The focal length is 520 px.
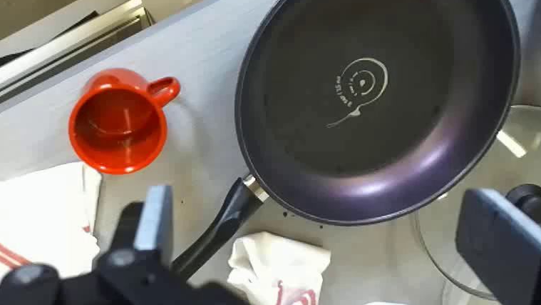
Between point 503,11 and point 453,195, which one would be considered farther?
point 453,195

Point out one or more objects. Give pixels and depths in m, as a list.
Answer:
- red-orange cup [118,128]: 0.567 m
- frying pan [363,31]: 0.596 m
- striped towel [21,210]: 0.567 m

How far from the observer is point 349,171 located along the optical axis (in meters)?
0.661

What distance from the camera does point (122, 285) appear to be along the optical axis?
0.104m

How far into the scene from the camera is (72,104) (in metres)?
0.550

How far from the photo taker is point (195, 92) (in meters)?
0.575

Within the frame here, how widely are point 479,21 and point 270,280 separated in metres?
0.371

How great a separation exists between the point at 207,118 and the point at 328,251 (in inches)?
9.74

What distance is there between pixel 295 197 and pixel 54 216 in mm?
279

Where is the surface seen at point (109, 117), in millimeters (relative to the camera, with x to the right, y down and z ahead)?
(-177, -38, 559)

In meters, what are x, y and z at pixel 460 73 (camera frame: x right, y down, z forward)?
(0.218, -0.091, 0.633)

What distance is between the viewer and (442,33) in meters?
0.611

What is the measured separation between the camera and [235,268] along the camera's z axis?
64.3 cm

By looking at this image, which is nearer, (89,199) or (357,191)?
(89,199)

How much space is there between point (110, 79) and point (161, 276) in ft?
1.400

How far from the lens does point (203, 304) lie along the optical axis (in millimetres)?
92

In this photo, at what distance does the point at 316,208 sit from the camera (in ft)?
2.067

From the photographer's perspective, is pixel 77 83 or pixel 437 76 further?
pixel 437 76
